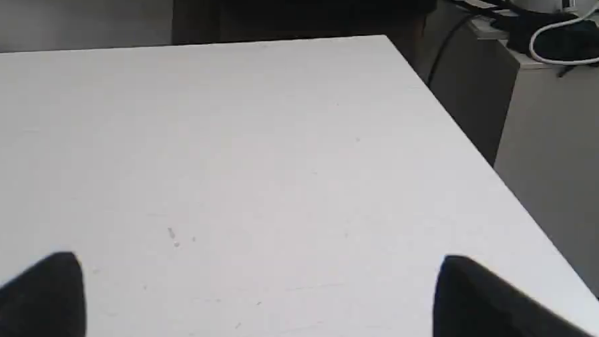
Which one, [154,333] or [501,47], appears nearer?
[154,333]

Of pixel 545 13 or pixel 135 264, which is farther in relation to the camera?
pixel 545 13

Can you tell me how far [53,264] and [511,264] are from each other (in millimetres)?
349

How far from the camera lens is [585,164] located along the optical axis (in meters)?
0.985

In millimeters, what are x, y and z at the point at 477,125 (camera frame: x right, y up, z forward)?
(283, 70, 996)

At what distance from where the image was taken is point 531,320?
0.092 meters

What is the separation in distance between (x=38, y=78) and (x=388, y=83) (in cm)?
34.6

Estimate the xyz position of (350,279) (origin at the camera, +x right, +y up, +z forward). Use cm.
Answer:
(3.1, -6.9, 38.3)

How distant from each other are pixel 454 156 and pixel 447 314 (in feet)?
1.321

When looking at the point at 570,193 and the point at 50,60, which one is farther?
the point at 570,193

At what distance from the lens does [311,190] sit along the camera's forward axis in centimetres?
45.6

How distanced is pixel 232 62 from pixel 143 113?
5.29 inches

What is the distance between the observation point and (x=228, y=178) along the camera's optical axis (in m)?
0.463

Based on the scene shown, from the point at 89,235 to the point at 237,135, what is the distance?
161 mm

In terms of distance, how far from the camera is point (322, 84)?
1.965ft

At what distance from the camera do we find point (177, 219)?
0.420 metres

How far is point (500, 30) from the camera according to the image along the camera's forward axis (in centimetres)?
91.9

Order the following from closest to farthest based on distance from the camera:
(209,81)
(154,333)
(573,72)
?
1. (154,333)
2. (209,81)
3. (573,72)

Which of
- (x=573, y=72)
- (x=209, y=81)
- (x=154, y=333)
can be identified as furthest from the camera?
(x=573, y=72)

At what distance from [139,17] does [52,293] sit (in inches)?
31.80

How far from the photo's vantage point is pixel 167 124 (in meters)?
0.524

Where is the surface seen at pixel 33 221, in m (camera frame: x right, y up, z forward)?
(-0.183, -0.036, 0.411)

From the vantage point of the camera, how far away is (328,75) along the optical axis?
616 millimetres
